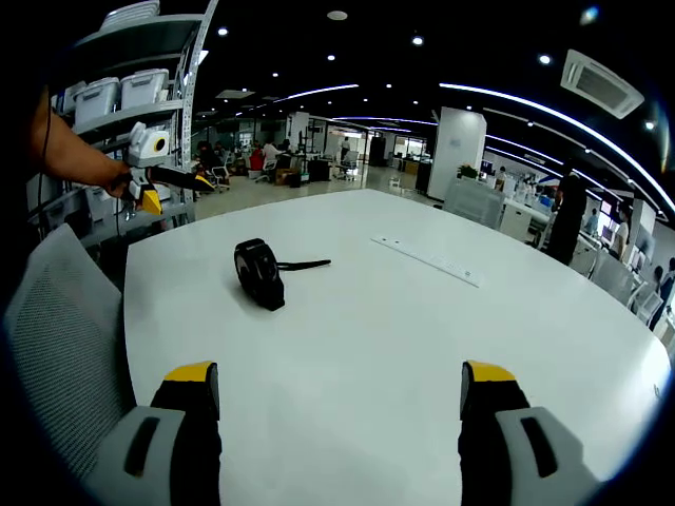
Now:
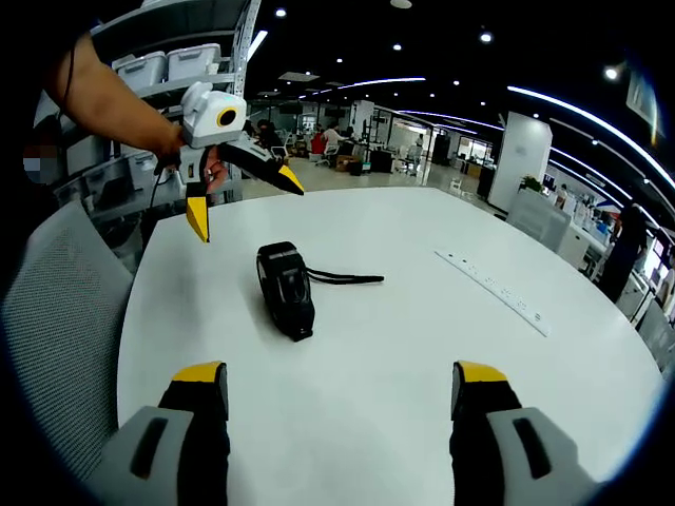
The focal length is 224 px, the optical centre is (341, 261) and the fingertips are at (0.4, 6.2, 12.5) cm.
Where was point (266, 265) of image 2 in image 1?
[244, 255]
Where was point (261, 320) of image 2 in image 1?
[242, 302]
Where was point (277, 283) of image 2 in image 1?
[255, 265]
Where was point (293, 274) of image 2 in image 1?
[267, 256]
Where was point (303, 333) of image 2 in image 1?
[278, 302]
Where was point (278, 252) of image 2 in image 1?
[252, 245]
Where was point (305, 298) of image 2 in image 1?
[275, 277]
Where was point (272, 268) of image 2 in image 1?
[250, 256]
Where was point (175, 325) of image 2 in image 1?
[171, 318]
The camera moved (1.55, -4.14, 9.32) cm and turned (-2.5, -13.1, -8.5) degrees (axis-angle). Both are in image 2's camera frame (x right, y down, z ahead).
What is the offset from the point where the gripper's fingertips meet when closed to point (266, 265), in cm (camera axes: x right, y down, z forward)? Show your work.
Match in image 1: (244, 255)
Lens distortion: too large to triangulate
Estimated depth ~ 22.1 cm
Right of the camera ~ -7.7 cm
Down from the camera ~ 0.3 cm
From the fingertips = (right, down, depth) - fingertips = (-7.7, 0.3, 22.1) - (0.4, 6.2, 12.5) = (-8.1, -5.9, 9.6) cm
Between the fingers? no
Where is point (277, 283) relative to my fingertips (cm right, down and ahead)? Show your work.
Match in image 1: (255, 265)
Lens distortion: small
Corrected for the turn = (255, 265) rotated by (2.5, 13.1, 8.5) degrees = (311, 247)
Disparity in y = 247 - 283 = -36 px
Pixels from centre = 247 - 261 = -14 px
Depth = (focal length * move down - pixels from centre * move ahead) / disparity = (224 * (-4.14) - (-14) * 9.32) / (-36) = (-927.36 - (-130.48)) / (-36) = -796.88 / (-36) = 22.1 cm
Right of the camera = (x - centre x) * depth / focal length = (277 - 341) * 22.1 / 224 = -6.3 cm
Down from the camera = (y - centre y) * depth / focal length = (283 - 261) * 22.1 / 224 = 2.2 cm
From the fingertips = (right, down, depth) - fingertips = (-6.3, 2.2, 22.1) - (0.4, 6.2, 12.5) = (-6.7, -4.0, 9.6) cm
Between the fingers? no
